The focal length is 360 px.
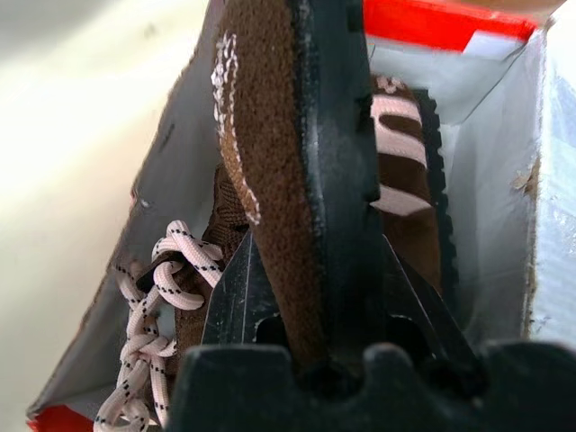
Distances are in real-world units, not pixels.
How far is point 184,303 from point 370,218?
7.0cm

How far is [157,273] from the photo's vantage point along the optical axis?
4.43 inches

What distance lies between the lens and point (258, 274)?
7.0 centimetres

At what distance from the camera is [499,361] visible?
5.3cm

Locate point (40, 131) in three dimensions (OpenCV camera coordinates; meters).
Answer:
(-0.151, -0.052, 0.219)

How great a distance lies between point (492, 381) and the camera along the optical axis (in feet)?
0.168

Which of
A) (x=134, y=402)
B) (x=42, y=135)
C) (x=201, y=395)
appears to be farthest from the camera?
(x=42, y=135)

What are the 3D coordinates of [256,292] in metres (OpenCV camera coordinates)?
(-0.005, 0.015, 0.067)

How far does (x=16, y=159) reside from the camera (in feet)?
0.697

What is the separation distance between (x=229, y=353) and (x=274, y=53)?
0.051 m

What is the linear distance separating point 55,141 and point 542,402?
0.829 ft

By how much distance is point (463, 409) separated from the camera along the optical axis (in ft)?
0.158

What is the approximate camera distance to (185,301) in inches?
4.28

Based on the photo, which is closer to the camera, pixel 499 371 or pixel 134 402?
pixel 499 371

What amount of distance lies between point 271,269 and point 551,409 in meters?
0.044

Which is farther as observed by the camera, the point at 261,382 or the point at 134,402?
the point at 134,402

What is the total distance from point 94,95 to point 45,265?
11.1cm

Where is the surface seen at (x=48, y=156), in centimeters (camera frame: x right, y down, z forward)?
(-14.2, -3.5, 21.3)

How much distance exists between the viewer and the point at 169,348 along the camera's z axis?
0.121 metres

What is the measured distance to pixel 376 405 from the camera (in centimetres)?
4.9

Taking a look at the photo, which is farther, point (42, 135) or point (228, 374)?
point (42, 135)

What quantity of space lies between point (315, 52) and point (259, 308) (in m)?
0.046

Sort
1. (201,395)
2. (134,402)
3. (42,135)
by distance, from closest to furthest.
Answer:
(201,395)
(134,402)
(42,135)
